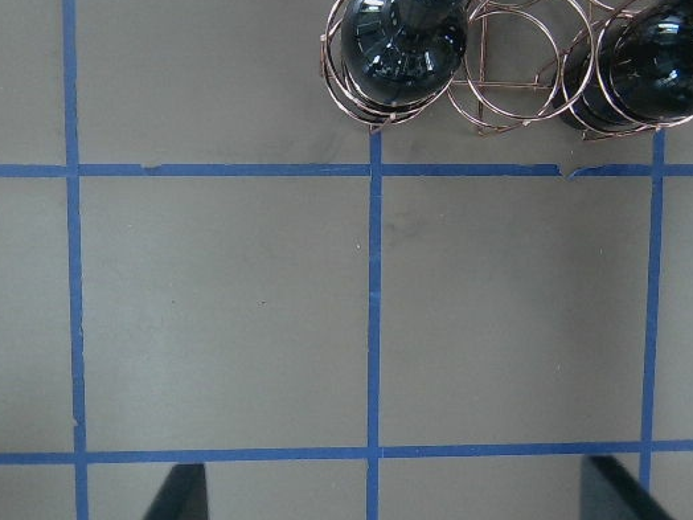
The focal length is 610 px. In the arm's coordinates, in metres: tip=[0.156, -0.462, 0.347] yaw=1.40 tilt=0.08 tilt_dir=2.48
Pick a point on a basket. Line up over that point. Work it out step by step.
Basket: at (515, 76)
Going straight down, the gripper lands at: (345, 305)
Error right in the picture ≈ 0.141 m
Error up in the picture ≈ 0.186 m
Picture right, in the arm's axes = (cos(yaw), sin(yaw)) = (cos(1.40), sin(1.40)) = (0.170, 0.985)
Picture up, in the arm's axes = (-sin(yaw), cos(yaw)) = (-0.985, 0.170)
Move = error right × picture right + error up × picture up = 0.141 × (0.170, 0.985) + 0.186 × (-0.985, 0.170) = (-0.159, 0.171) m
New position = tip + move = (0.156, -0.462) + (-0.159, 0.171) = (-0.003, -0.291) m
Length of the move = √((-0.159)² + 0.171²) = 0.233 m
Lined up before moving (within 0.02 m)? 0.233 ≥ 0.02, so no
